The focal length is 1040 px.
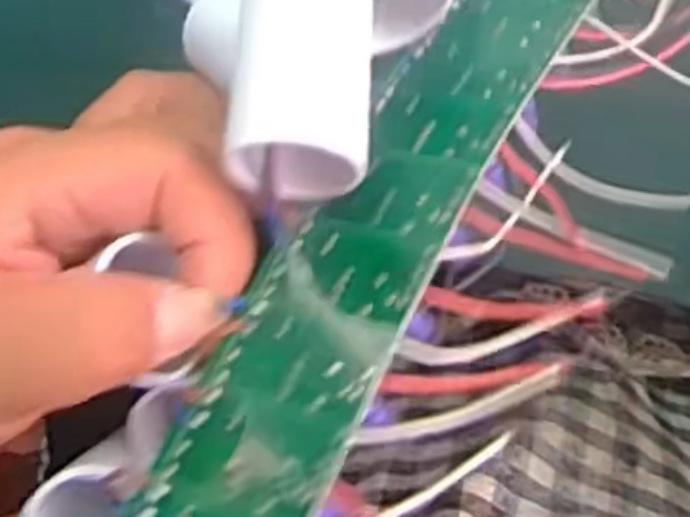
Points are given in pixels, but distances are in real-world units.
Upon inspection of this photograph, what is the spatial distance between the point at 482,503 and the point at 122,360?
5.11 inches

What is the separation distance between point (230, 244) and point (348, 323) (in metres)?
0.032

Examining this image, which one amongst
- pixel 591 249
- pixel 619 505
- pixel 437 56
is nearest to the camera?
pixel 591 249

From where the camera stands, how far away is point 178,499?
201 millimetres

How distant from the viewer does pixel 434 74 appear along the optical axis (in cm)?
24.4

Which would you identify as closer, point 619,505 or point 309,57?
point 309,57

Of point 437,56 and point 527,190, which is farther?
point 437,56

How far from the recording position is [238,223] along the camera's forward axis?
220mm

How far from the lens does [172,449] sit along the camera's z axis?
20.7 cm

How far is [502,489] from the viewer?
0.303 meters

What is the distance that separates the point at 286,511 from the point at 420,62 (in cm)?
11.3

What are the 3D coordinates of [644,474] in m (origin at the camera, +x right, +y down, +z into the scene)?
(0.095, 0.068, 0.333)

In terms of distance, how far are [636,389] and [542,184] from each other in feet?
0.556

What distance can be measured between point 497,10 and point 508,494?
0.138m

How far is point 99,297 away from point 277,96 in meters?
0.053

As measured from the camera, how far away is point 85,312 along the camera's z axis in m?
0.207

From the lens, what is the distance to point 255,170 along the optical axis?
213 mm

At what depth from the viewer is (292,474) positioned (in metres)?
0.193

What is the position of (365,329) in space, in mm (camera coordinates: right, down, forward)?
(4, 14, 205)

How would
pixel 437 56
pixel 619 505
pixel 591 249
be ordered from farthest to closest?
pixel 619 505
pixel 437 56
pixel 591 249

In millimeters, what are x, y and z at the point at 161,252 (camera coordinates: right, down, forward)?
(-39, -2, 222)

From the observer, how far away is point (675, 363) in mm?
370
